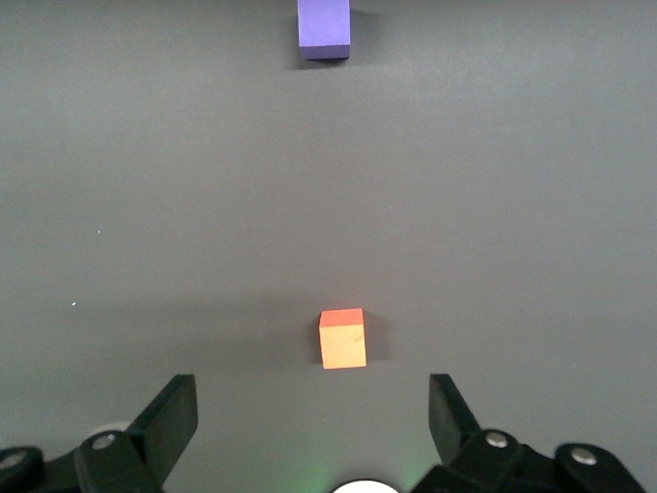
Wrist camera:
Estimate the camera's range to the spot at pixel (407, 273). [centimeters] 58.5
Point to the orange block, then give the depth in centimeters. (341, 337), 54.9 cm
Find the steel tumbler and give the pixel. not in view
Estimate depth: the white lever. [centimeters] no white lever in view
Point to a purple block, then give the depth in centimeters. (325, 29), 46.9 cm
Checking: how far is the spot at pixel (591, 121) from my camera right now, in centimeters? 53.2
